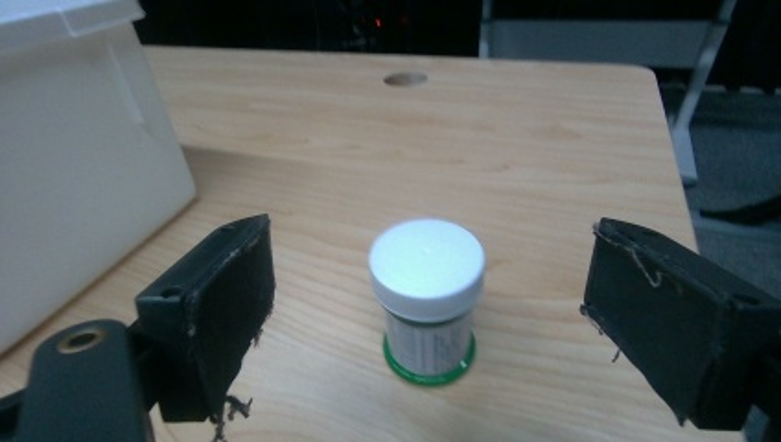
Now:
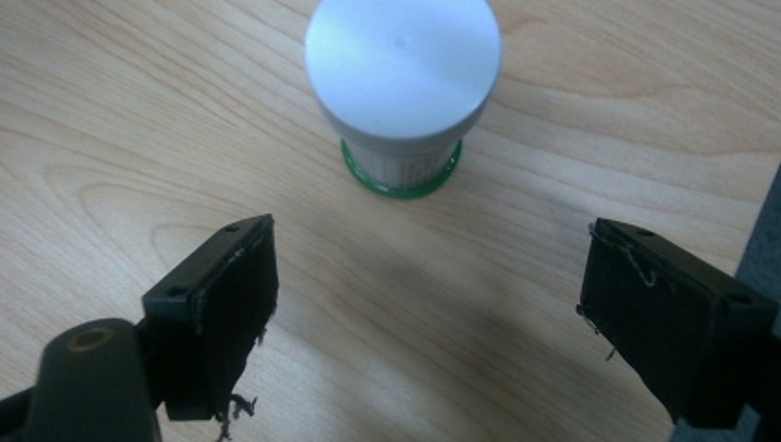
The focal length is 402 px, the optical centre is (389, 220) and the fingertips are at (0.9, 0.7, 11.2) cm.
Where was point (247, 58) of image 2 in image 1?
[308, 304]
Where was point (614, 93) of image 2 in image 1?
[571, 294]
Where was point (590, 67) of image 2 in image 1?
[549, 282]
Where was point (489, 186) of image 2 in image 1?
[504, 369]
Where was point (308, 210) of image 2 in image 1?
[358, 404]
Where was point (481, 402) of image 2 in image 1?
out of view
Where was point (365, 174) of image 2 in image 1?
[406, 370]
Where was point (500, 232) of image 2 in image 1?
[523, 403]
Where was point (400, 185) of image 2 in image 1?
[435, 368]
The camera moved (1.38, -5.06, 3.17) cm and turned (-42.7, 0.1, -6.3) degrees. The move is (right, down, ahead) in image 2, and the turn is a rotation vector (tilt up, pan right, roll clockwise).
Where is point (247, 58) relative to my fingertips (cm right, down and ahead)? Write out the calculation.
Same point in image 1: (308, 304)
Lens distortion: small
With the camera's turn undone = (308, 304) rotated by (42.7, -0.1, 6.3) degrees = (304, -32)
Parallax in y = -32 - 58 = -90 px
Pixels from centre = -32 - 220 = -252 px
Depth = (focal length * move down - pixels from centre * move ahead) / parallax = (402 * (-5.06) - (-252) * 3.17) / (-90) = (-2034.12 - (-798.84)) / (-90) = -1235.28 / (-90) = 13.7 cm
Right of the camera = (x - centre x) * depth / focal length = (247 - 389) * 13.7 / 402 = -4.8 cm
Down from the camera = (y - centre y) * depth / focal length = (58 - 220) * 13.7 / 402 = -5.5 cm
From the fingertips = (right, down, depth) - fingertips = (-4.8, -5.5, 13.7) - (0.9, 0.7, 11.2) = (-5.7, -6.2, 2.5) cm
Between the fingers? no
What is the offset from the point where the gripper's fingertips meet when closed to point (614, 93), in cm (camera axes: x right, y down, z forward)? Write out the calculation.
Same point in image 1: (571, 294)
Lens distortion: small
With the camera's turn undone = (571, 294) rotated by (42.7, -0.1, 6.3) degrees = (604, -8)
Parallax in y = -8 - 93 = -101 px
Pixels from centre = -8 - 220 = -228 px
Depth = (focal length * move down - pixels from centre * move ahead) / parallax = (402 * (-5.06) - (-228) * 3.17) / (-101) = (-2034.12 - (-722.76)) / (-101) = -1311.36 / (-101) = 13.0 cm
Right of the camera = (x - centre x) * depth / focal length = (614 - 389) * 13.0 / 402 = 7.3 cm
Down from the camera = (y - centre y) * depth / focal length = (93 - 220) * 13.0 / 402 = -4.1 cm
From the fingertips = (right, down, depth) - fingertips = (7.3, -4.1, 13.0) - (0.9, 0.7, 11.2) = (6.4, -4.8, 1.8) cm
Between the fingers? no
